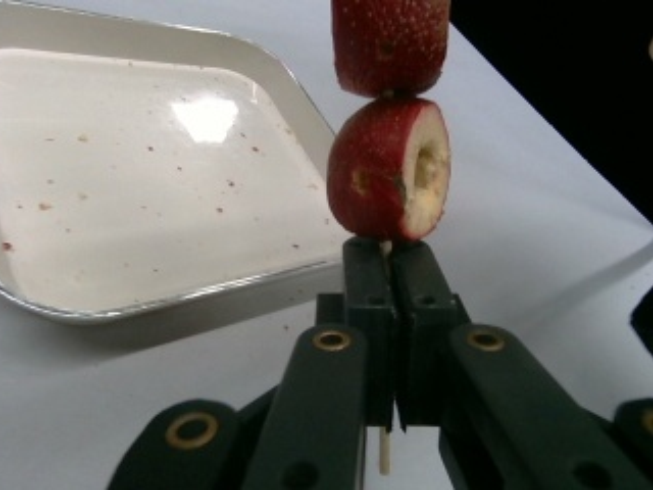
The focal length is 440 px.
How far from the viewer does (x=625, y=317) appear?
277mm

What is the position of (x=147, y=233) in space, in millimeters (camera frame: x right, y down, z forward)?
(-64, -4, 161)

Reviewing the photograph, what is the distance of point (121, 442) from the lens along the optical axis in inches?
4.76

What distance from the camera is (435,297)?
7.9cm

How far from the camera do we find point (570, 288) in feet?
0.884

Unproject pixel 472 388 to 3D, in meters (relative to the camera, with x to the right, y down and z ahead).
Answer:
(0.020, 0.020, 0.061)

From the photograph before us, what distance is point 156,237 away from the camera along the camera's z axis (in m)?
0.162

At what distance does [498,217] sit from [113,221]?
0.227 metres

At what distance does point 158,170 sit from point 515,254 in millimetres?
206

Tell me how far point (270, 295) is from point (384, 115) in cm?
10.1

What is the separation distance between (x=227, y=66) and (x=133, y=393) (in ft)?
0.604

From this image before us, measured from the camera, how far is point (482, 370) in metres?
0.063

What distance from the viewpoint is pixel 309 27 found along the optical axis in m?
0.337

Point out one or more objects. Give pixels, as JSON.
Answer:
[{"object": "small metal tray", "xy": [109, 307]}, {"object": "thin wooden skewer", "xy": [384, 460]}]

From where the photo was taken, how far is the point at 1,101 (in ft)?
0.558

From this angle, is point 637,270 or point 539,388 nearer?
point 539,388

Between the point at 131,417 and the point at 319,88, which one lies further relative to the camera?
the point at 319,88

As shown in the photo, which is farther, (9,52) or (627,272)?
(627,272)
